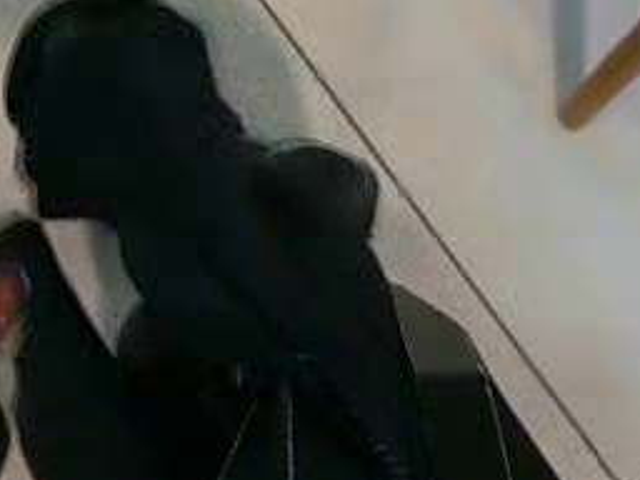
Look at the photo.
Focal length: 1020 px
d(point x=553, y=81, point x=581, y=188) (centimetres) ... 8
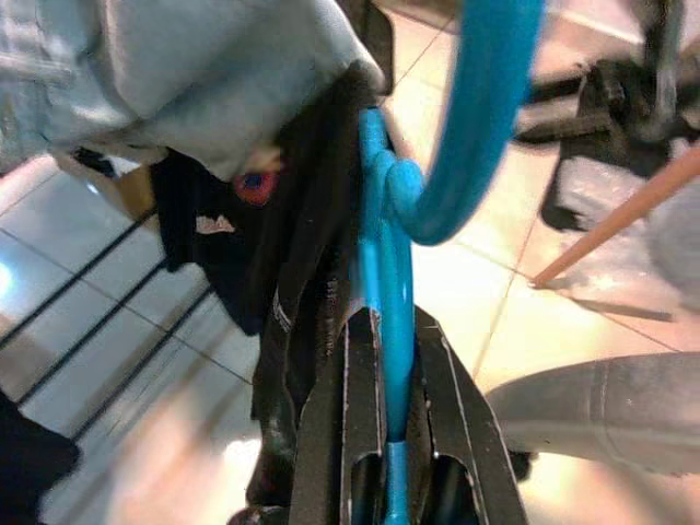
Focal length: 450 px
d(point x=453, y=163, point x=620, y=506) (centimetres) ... 105
